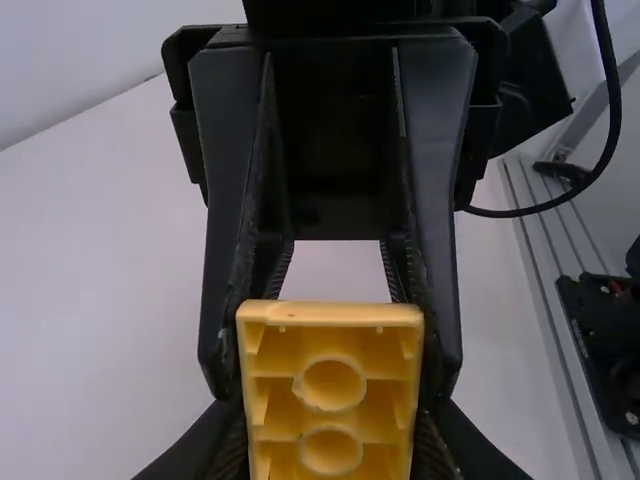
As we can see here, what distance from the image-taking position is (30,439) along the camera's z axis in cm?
25.3

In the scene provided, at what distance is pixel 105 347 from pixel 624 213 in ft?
2.826

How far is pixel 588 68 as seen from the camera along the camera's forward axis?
187 mm

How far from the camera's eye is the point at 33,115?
1.642ft

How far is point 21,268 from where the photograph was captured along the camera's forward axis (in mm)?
341

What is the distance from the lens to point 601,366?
0.402 meters

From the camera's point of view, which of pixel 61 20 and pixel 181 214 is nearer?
pixel 181 214

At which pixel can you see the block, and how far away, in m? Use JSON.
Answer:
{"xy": [331, 389], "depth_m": 0.073}

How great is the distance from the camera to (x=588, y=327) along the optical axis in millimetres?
427

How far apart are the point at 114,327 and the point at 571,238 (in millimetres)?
659

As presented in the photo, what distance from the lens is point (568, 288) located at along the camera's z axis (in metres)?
0.492

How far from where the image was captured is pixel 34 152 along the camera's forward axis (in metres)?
0.458

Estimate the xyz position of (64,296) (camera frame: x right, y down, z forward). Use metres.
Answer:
(-0.228, 0.045, 0.333)

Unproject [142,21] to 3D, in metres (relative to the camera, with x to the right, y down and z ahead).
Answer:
(-0.305, -0.364, 0.633)

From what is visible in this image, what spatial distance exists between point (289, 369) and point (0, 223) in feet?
1.419

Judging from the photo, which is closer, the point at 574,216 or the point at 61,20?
the point at 61,20

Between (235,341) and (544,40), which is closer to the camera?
(235,341)

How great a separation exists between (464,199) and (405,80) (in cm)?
6.7
